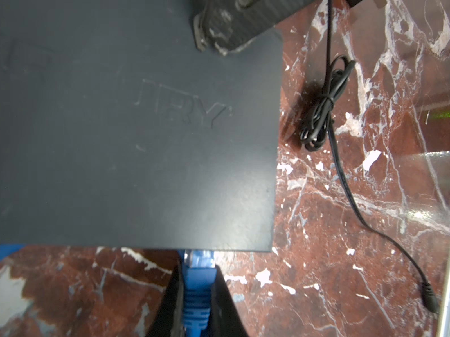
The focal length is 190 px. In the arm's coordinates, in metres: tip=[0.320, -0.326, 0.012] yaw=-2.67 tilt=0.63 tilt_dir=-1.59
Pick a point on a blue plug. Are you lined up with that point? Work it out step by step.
Blue plug: at (197, 280)
Going straight down, the gripper lands at: (196, 277)
Gap right in the picture ≈ -0.005 m
Gap up in the picture ≈ 0.006 m
Picture right, in the arm's axes = (cos(yaw), sin(yaw)) = (cos(-2.67), sin(-2.67)) = (-0.891, -0.454)
Picture up, in the arm's axes = (-sin(yaw), cos(yaw)) = (0.454, -0.891)
Move = gap right · picture right + gap up · picture up = -0.005 · (-0.891, -0.454) + 0.006 · (0.454, -0.891) = (0.007, -0.003) m
Target = tip + move = (0.320, -0.326) + (0.007, -0.003) = (0.327, -0.329) m
Length of the move = √(0.007² + (-0.003)²) = 0.008 m
Lined up (within 0.02 m)? 0.008 < 0.02, so yes
